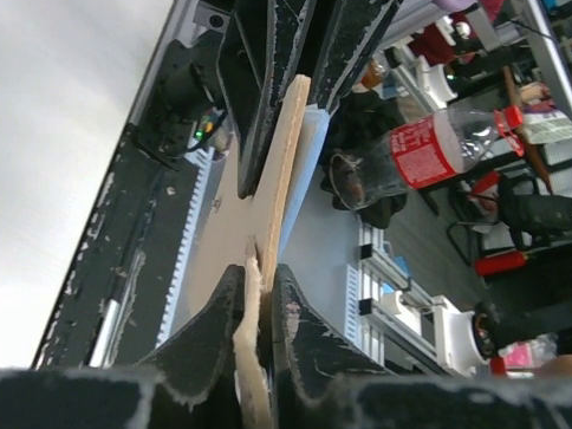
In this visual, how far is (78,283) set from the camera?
1.585 feet

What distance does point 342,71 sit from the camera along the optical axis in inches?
6.65

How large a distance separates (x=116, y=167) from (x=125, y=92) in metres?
0.11

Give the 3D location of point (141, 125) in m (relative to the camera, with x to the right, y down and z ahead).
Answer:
(-0.173, -0.106, 0.602)

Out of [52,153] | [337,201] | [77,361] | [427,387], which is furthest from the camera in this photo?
[337,201]

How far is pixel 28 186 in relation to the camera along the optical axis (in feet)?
1.55

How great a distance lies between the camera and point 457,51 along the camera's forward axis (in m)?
1.42

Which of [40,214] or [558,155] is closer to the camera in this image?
[40,214]

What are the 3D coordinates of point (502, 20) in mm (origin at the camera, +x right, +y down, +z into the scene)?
(428, -384, 1022)

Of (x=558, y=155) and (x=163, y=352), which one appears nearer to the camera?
(x=163, y=352)

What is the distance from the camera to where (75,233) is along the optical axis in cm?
49.7

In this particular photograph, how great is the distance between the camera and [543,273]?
4.14 metres

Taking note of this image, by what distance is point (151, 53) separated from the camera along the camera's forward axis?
668 mm

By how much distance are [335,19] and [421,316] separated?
0.98 m

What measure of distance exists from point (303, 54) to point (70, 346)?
1.287ft

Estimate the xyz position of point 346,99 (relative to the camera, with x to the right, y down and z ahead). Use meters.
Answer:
(0.110, -0.210, 0.941)

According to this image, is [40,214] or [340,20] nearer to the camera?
[340,20]

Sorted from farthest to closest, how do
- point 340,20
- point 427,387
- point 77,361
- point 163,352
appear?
1. point 77,361
2. point 340,20
3. point 163,352
4. point 427,387

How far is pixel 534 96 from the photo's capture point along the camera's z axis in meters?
3.33

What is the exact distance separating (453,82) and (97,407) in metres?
1.63

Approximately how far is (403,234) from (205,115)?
8.828 feet

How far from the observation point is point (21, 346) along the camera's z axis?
424 mm

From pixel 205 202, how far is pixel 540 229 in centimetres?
373.4
